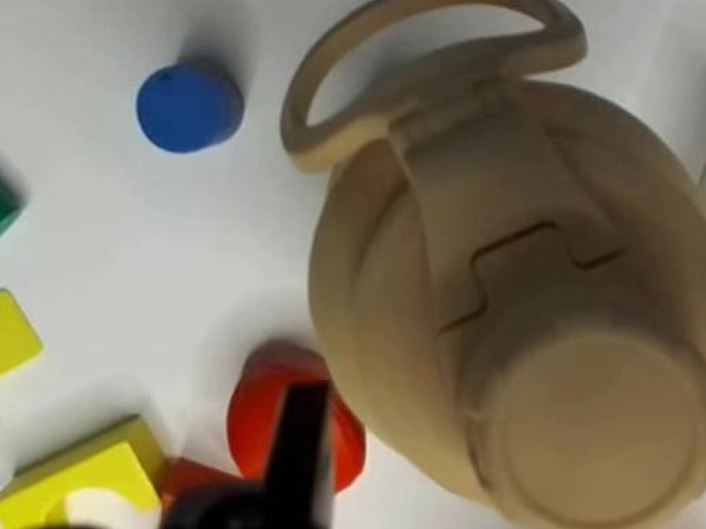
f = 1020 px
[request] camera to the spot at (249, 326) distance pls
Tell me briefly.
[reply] 0.426 meters from the camera.
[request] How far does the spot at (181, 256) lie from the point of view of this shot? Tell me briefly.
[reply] It's 0.422 meters away.
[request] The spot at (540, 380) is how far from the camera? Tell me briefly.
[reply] I'd estimate 0.155 meters.
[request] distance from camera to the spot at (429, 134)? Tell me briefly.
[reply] The depth is 0.176 meters.
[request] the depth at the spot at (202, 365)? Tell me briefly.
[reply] Close to 0.429 meters.
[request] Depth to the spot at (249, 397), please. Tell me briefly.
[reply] 0.391 meters.
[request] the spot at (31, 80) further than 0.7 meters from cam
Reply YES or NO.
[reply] NO
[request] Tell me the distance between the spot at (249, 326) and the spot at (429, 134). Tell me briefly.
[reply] Roughly 0.261 meters in a straight line.
